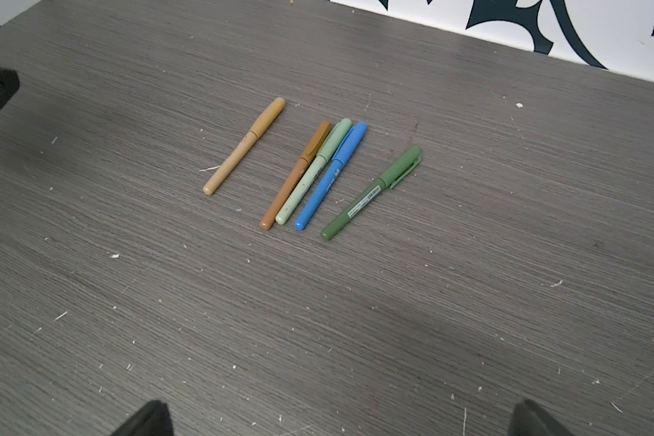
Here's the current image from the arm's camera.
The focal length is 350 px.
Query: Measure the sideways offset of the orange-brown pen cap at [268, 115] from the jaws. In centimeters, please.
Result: 7.8 cm to the left to line up with the orange-brown pen cap at [268, 115].
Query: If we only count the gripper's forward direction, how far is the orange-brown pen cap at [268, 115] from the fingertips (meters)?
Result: Estimated 0.340 m.
